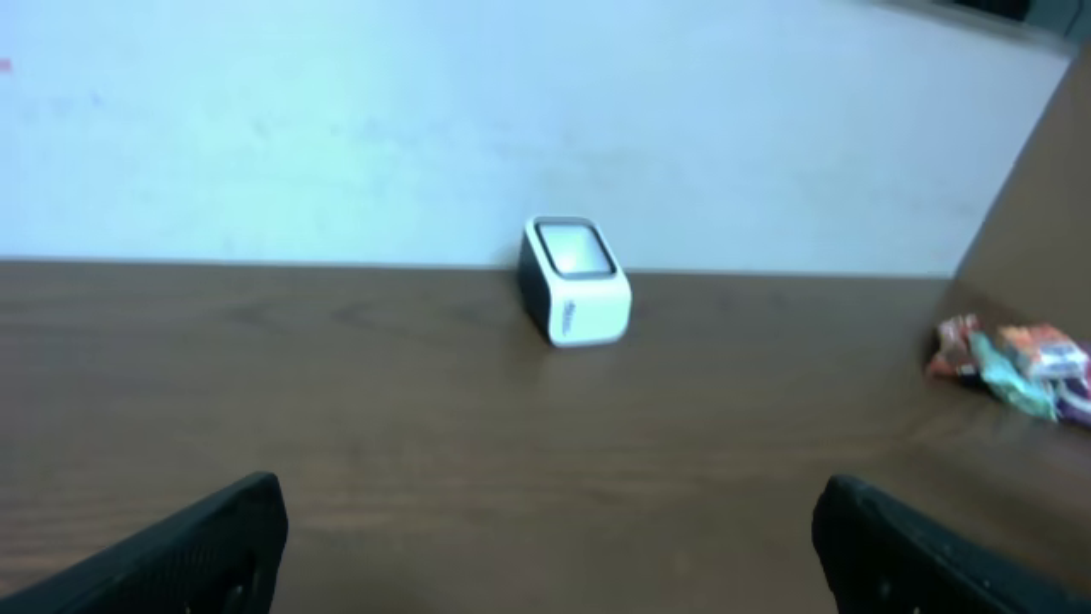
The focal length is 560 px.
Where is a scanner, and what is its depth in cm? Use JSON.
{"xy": [573, 280], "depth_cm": 51.3}
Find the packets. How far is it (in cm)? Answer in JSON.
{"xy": [1018, 357], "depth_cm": 57.9}
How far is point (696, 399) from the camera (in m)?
0.50
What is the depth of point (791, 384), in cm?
55.6
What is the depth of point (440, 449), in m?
0.39
